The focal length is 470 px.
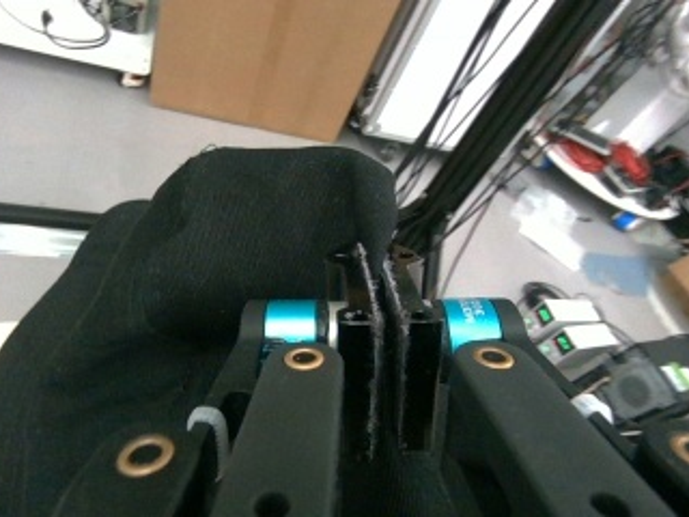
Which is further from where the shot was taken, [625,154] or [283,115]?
[625,154]

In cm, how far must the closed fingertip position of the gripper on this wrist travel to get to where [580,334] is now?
161.9

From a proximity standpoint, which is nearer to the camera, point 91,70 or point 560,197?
point 91,70

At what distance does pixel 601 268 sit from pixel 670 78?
0.905 m

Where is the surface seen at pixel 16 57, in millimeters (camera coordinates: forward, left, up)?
(1556, 1141, 700)

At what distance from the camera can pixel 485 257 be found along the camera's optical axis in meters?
1.887

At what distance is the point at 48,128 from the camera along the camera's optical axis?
141.4 centimetres

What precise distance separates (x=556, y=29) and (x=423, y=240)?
612mm

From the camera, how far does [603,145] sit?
2468 millimetres

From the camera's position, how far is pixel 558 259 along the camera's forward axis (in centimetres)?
206.7

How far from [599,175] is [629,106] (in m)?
0.390

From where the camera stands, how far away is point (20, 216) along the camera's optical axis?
1167mm

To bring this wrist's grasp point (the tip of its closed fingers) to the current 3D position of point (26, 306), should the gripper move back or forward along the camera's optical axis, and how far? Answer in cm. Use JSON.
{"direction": "forward", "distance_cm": 96.2}

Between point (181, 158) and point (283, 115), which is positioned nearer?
point (181, 158)

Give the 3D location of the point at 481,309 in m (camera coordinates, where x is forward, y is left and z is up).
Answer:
(0.086, -0.025, -0.009)

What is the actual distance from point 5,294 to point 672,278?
2.590 meters

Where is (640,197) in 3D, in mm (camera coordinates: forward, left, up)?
(2436, -1496, 311)

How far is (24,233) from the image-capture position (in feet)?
3.808

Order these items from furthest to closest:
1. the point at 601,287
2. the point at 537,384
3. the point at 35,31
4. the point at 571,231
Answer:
1. the point at 571,231
2. the point at 601,287
3. the point at 35,31
4. the point at 537,384

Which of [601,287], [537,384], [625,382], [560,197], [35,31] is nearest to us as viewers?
[537,384]

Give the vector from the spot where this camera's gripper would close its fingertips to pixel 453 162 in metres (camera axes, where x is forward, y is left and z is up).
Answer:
(1.115, -0.277, 0.255)

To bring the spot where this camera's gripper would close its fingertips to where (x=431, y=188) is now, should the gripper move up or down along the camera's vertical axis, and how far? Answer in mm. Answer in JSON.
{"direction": "up", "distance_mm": 199}

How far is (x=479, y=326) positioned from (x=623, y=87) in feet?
9.533

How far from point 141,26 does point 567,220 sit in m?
2.077

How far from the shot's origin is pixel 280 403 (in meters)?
0.060

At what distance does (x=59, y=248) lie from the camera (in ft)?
3.861

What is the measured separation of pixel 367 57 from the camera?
168.3 cm
